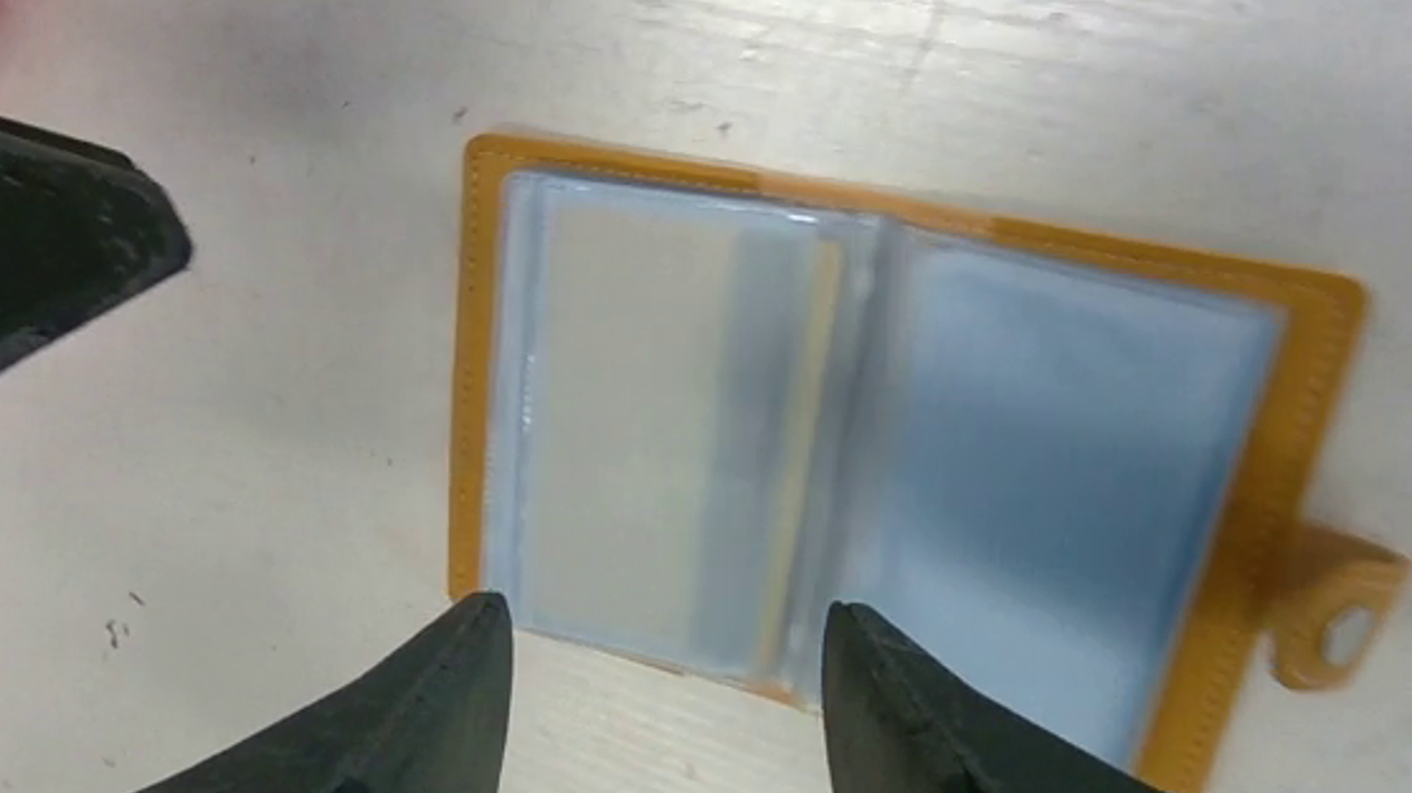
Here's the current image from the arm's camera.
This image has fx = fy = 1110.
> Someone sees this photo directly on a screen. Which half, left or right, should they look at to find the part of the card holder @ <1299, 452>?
right
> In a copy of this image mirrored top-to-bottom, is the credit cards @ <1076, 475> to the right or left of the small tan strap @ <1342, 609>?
left
